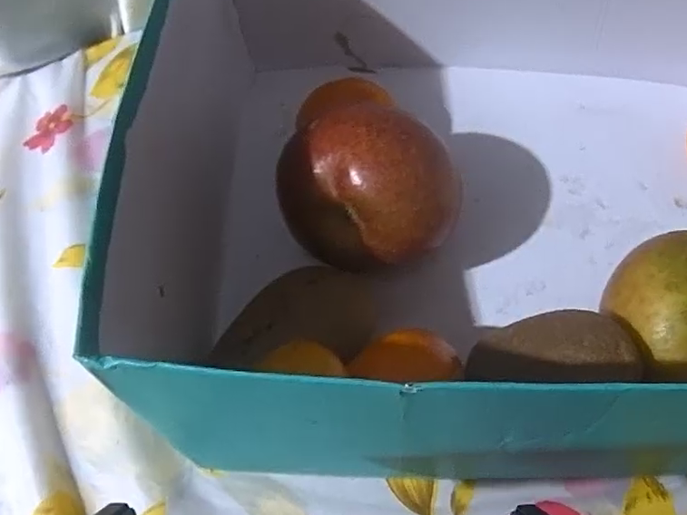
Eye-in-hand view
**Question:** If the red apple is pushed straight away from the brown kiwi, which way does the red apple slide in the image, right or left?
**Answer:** left

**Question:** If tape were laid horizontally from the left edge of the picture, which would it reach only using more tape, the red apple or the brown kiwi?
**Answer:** the brown kiwi

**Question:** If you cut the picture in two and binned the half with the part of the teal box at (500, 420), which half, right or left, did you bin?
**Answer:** right

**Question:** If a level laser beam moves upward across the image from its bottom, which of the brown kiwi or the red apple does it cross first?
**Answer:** the brown kiwi

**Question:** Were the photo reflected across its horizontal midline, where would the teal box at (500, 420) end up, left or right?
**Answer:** right

